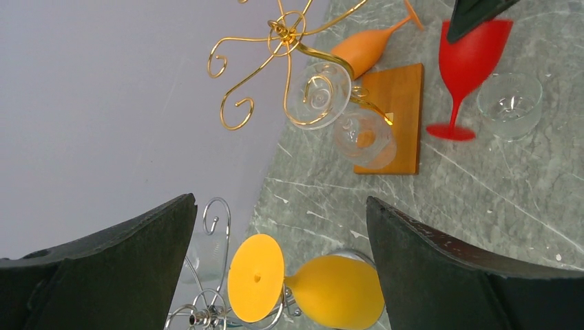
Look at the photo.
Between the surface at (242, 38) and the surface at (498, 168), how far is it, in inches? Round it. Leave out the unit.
21
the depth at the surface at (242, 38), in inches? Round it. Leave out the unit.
25
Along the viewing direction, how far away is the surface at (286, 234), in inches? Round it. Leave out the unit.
27
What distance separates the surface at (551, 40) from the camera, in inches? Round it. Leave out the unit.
18
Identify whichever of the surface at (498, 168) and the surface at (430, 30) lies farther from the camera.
surface at (430, 30)
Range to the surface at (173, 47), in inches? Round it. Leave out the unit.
21
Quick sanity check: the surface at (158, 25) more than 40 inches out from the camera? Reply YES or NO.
NO
